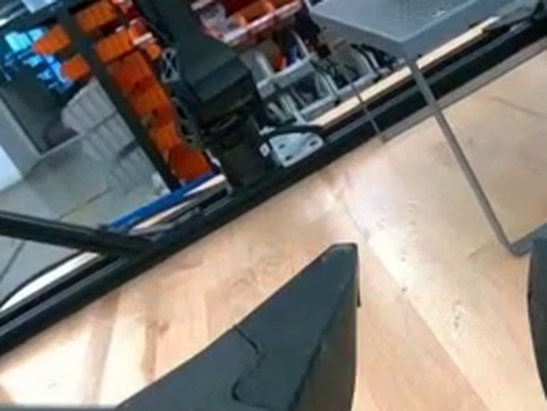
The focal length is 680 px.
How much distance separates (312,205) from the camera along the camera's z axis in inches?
26.00

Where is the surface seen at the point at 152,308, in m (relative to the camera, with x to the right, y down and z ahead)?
(-0.106, 0.093, 0.648)

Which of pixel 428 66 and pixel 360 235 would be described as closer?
pixel 360 235

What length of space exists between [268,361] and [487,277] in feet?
1.190

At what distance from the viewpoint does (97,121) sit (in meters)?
2.737

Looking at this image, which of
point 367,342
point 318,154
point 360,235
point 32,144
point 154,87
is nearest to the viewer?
point 367,342

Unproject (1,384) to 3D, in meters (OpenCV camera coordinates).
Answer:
(-0.250, 0.165, 0.689)

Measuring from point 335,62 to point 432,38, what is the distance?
199.6 cm

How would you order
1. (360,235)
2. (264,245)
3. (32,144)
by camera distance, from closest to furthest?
(360,235), (264,245), (32,144)

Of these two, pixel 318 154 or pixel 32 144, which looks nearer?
pixel 318 154

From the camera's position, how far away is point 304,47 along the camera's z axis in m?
2.249

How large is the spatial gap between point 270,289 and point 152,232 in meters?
0.236

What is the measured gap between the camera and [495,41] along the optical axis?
2.334ft

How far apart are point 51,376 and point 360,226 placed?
30.3 centimetres

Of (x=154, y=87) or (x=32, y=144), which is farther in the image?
(x=32, y=144)

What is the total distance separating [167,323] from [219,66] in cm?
25.4

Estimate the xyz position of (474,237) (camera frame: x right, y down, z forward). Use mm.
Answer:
(139, 22, 453)

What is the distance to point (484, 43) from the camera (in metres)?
0.727

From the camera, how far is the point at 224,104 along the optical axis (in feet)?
2.272

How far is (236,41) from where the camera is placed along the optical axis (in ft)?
7.219

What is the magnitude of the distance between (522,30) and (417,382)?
48.6 cm

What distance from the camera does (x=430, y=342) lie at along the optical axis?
0.384m

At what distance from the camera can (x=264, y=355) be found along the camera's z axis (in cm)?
7.0
